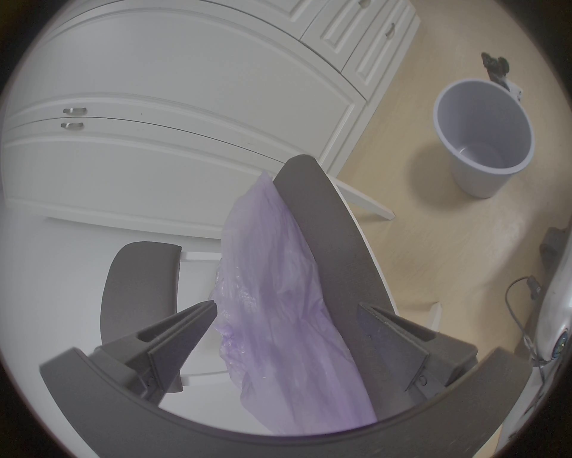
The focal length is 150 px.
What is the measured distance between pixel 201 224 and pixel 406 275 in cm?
76.0

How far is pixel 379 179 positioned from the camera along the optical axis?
20.54 inches

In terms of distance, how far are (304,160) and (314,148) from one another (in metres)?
0.40

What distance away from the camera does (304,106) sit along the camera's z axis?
0.43 m

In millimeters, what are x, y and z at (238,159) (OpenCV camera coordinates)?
(-158, -234, 474)

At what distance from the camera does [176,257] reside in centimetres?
37.4

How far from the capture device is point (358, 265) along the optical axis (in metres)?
0.13

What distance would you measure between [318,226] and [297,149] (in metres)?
0.47

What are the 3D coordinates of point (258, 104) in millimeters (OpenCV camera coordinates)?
(-82, -377, 384)

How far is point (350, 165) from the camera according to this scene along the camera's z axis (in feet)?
2.10

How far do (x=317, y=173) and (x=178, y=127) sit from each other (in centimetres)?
43.3

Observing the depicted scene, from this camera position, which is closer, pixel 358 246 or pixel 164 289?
pixel 358 246

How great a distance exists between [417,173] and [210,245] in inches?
33.93

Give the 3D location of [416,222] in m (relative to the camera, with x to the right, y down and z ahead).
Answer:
(0.414, -0.022, 0.401)

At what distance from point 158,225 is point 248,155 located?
17.08 inches

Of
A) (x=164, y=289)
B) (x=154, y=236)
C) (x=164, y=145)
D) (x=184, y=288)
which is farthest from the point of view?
(x=184, y=288)

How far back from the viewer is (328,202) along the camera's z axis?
170mm

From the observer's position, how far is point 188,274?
0.63 m

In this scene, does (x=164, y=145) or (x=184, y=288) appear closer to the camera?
(x=164, y=145)

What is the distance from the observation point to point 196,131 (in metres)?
0.37

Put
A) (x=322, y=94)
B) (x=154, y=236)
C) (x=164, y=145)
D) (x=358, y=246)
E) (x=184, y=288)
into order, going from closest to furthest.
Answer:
1. (x=358, y=246)
2. (x=164, y=145)
3. (x=322, y=94)
4. (x=154, y=236)
5. (x=184, y=288)

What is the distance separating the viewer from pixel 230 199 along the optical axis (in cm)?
55.5

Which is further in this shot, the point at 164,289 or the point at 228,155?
the point at 228,155
